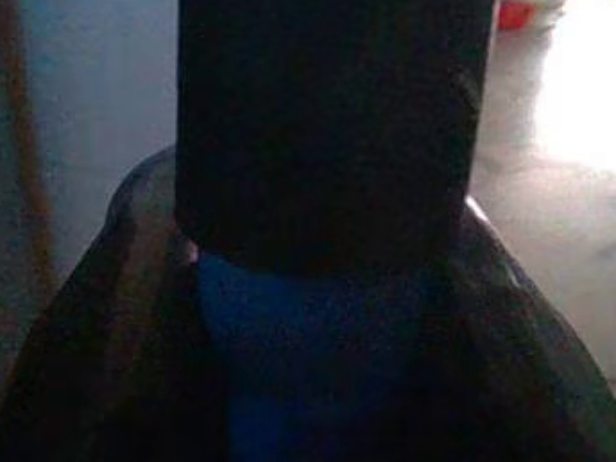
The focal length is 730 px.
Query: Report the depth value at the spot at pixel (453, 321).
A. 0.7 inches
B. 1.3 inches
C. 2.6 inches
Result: C
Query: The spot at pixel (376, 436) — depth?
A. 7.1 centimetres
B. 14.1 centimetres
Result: A
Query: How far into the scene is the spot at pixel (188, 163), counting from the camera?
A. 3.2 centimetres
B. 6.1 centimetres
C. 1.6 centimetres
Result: B
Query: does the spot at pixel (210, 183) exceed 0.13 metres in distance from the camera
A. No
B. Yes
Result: A
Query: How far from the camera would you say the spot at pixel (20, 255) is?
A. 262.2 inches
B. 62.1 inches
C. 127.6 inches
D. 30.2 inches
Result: D
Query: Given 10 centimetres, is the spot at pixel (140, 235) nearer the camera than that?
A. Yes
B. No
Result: A
